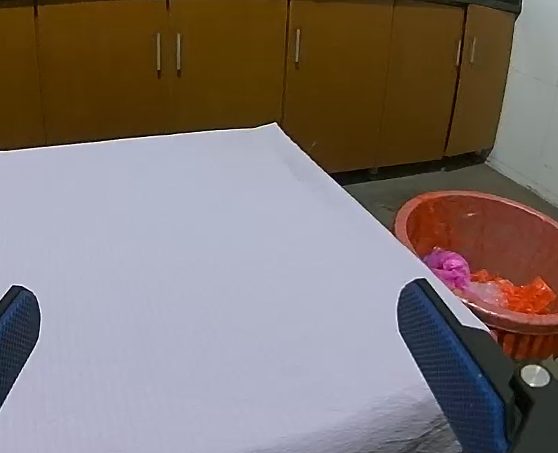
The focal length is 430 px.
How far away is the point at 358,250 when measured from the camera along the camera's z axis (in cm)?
43.9

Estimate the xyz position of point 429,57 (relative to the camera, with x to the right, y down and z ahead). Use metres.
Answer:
(0.593, -0.620, 1.501)

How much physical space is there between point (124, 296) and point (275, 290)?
0.13 metres

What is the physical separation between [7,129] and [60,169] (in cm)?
73.3

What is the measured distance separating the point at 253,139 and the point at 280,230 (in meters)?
0.26

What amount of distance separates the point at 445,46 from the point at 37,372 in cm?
168.6

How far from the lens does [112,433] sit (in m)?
0.24

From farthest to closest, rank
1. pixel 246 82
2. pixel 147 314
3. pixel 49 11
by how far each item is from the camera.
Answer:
1. pixel 246 82
2. pixel 49 11
3. pixel 147 314

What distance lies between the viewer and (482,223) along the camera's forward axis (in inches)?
23.16

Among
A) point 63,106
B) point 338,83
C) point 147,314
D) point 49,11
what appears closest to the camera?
point 147,314

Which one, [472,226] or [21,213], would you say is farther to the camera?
[472,226]

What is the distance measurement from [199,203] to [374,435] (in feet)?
1.08

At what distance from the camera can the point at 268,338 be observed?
332 mm

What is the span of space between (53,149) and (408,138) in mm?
1396

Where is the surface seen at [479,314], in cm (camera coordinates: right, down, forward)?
(19.0, 8.8, 37.3)

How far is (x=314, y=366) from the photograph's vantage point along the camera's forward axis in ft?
1.02

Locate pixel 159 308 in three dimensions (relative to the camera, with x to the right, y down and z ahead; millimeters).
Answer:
(-97, 70, 346)

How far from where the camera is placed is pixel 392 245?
1.446ft

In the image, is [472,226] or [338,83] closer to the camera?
[472,226]

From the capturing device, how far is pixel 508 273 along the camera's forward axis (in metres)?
0.58

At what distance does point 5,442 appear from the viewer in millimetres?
211

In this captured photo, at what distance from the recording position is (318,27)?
127.2 centimetres
